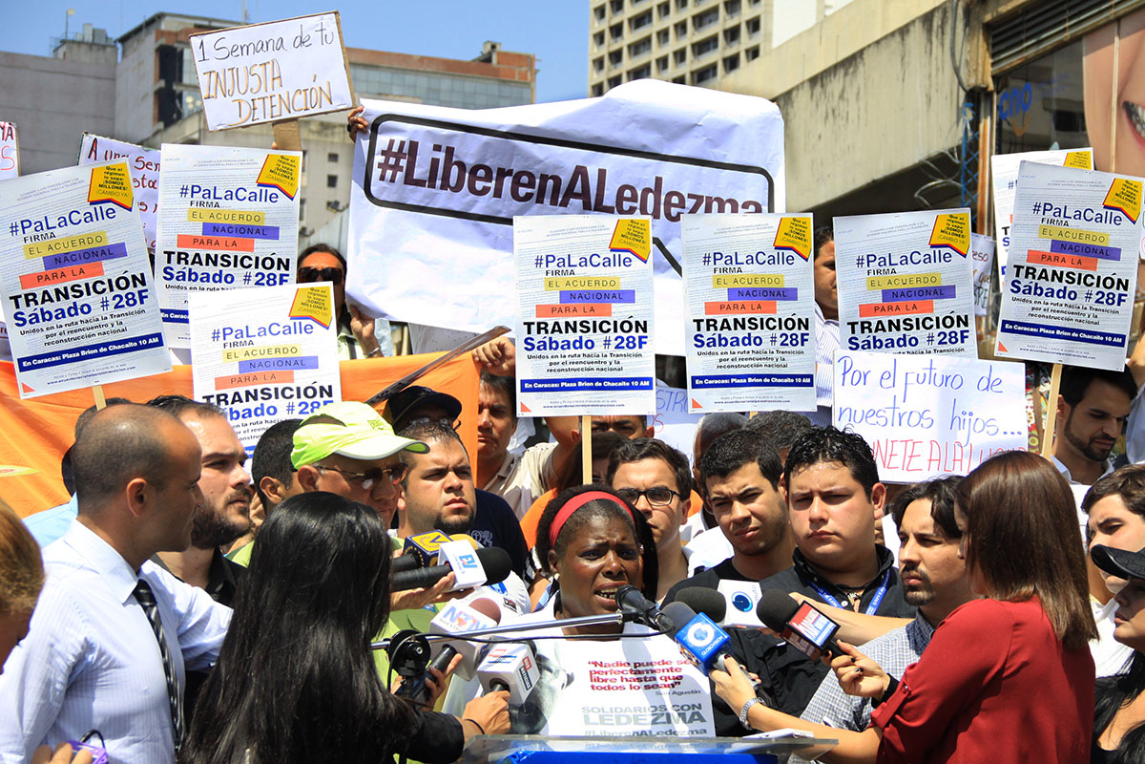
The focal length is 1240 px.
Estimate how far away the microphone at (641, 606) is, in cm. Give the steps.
Edges: (618, 588), (669, 632)
Real size across the view ~ 16.8 cm
Size in the image = sqrt((669 - 618)**2 + (632 - 588)**2) = 67 px
Distance from the camera = focal length * real size / size in the image = 1240 * 16.8 / 67 = 310.9 cm
